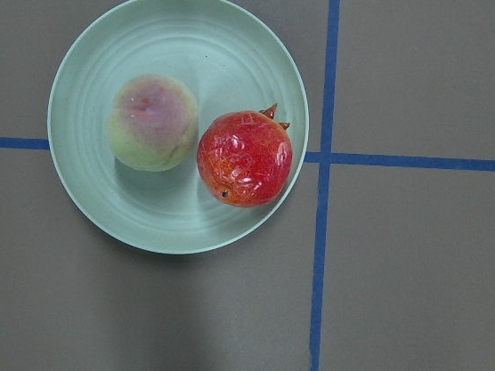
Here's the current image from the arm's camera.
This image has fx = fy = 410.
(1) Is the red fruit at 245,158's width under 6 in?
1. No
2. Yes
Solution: 2
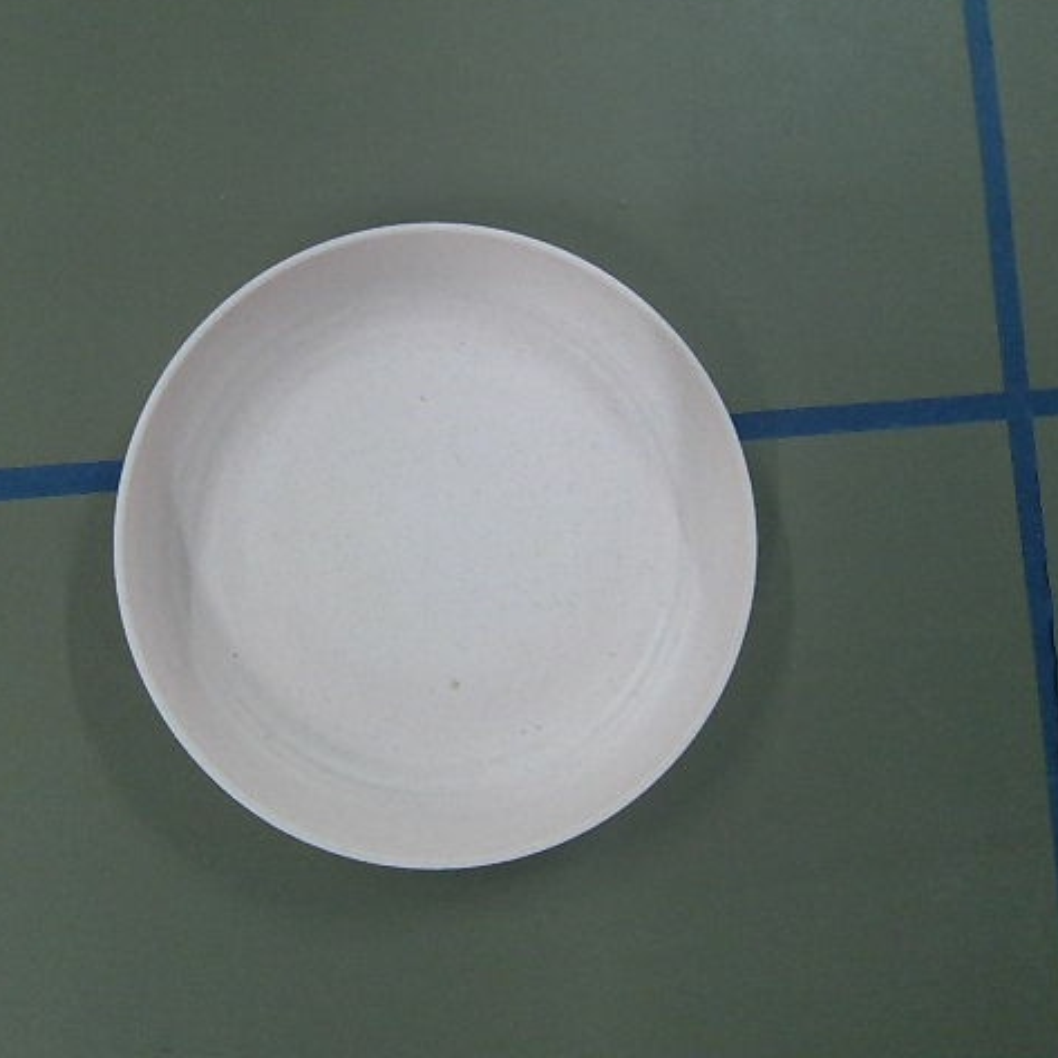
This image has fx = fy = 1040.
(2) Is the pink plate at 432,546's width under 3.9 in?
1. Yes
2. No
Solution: 2
